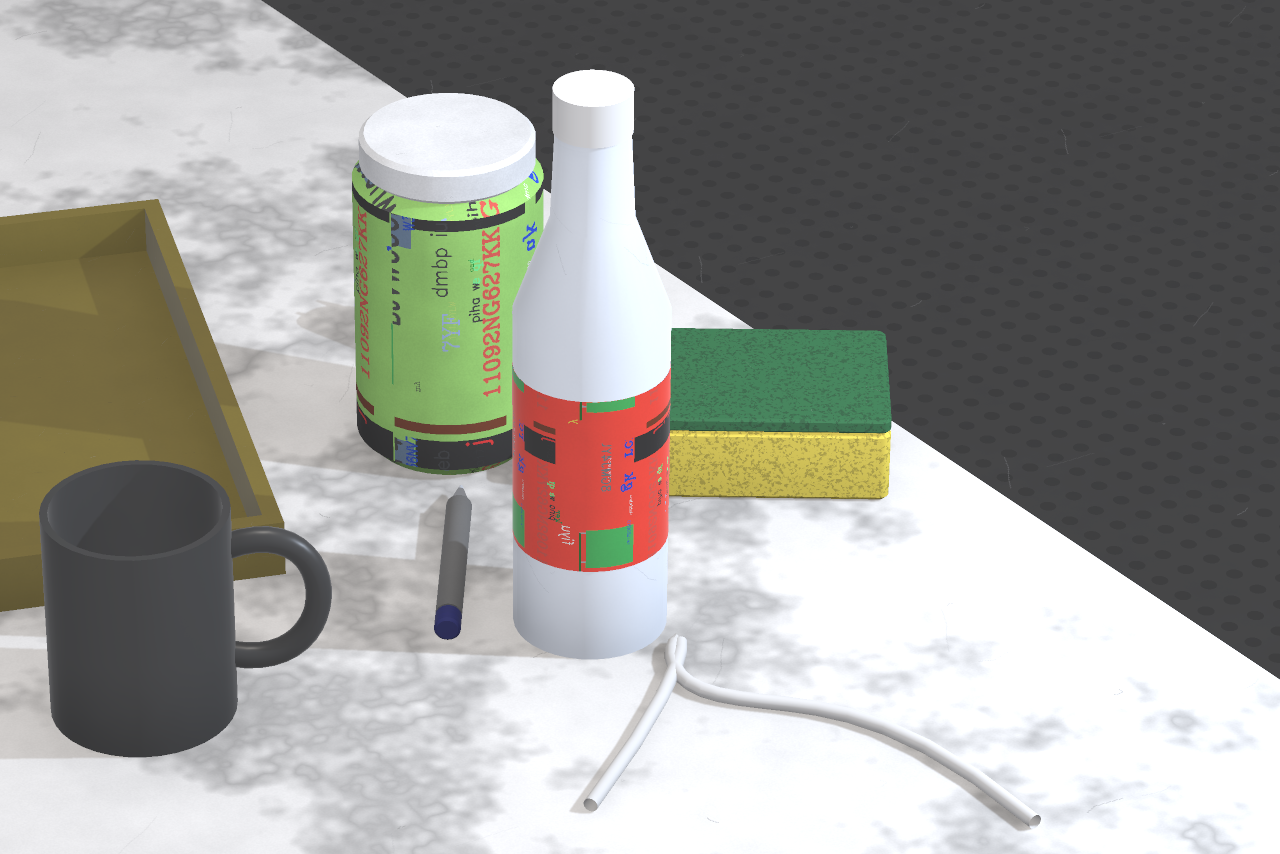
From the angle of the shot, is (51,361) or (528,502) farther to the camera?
(51,361)

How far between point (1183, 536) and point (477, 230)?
1.243 metres

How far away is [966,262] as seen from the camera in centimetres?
345.9

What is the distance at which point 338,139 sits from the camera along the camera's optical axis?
230.6cm

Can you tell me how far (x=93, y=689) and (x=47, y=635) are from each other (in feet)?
0.100

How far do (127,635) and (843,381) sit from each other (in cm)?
34.8

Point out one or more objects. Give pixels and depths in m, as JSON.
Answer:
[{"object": "mug", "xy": [155, 606], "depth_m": 1.846}, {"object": "jar", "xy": [441, 276], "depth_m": 2.000}]

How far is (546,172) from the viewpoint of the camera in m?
3.565

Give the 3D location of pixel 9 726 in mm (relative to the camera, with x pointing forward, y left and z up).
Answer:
(1895, 237, -113)

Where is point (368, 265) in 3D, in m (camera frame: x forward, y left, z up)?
(2.015, 0.109, 0.065)

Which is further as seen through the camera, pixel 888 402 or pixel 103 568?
pixel 888 402

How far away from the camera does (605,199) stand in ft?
6.079

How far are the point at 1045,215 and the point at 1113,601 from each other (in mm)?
1559

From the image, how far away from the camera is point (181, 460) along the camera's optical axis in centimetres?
205.6

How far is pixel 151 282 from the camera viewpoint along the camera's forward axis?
2.183 meters

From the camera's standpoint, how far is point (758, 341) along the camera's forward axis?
2.075m

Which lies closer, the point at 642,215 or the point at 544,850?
the point at 544,850

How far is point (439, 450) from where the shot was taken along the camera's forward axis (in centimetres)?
204.1
